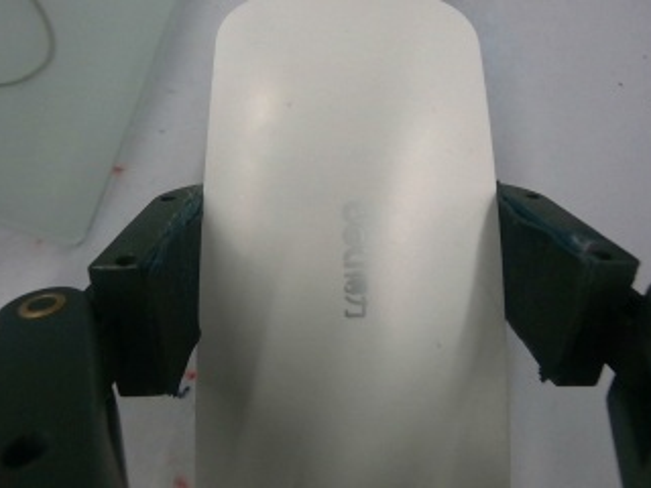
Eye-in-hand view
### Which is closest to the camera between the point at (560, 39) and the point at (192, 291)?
the point at (192, 291)

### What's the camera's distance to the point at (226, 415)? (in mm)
~92 millimetres

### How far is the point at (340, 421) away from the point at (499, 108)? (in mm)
~110 millimetres

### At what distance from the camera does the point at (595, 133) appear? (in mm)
~140 millimetres

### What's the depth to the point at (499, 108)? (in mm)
~144 millimetres

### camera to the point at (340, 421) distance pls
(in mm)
~90 millimetres

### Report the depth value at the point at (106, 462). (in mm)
~48 millimetres

